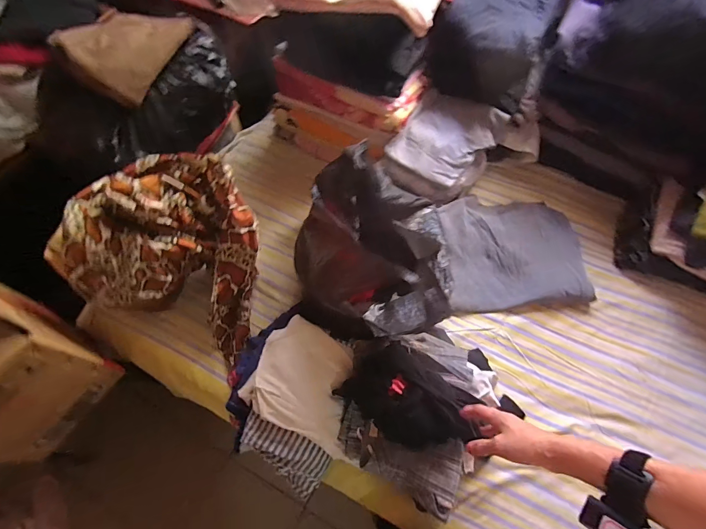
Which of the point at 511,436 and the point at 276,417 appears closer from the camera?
the point at 511,436

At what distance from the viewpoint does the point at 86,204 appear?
0.66m

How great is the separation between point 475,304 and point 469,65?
2.157 ft

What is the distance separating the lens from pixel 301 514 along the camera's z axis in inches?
43.78

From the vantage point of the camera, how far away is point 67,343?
679 millimetres

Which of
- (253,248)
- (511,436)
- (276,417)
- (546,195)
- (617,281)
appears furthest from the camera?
(546,195)

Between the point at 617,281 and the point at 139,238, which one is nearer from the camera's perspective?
the point at 139,238

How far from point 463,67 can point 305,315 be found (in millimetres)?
826

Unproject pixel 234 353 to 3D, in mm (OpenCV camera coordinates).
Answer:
(-284, 211, 807)

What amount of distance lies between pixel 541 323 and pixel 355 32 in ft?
2.69

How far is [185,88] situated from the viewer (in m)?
0.86

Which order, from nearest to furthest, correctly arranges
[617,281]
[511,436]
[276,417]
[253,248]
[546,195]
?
1. [511,436]
2. [276,417]
3. [253,248]
4. [617,281]
5. [546,195]

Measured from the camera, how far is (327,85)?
0.94m

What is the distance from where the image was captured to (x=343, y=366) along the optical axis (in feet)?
2.45

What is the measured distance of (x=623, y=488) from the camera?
0.38 m

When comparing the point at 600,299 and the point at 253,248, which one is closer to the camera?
the point at 253,248

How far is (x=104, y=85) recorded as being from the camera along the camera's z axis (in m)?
0.79

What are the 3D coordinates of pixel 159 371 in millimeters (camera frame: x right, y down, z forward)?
(-492, 273, 856)

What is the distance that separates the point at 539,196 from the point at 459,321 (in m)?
0.47

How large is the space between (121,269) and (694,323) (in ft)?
4.42

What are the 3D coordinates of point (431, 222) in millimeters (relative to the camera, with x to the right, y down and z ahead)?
(171, -93, 772)

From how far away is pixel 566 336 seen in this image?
0.87m

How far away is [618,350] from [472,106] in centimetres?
74.0
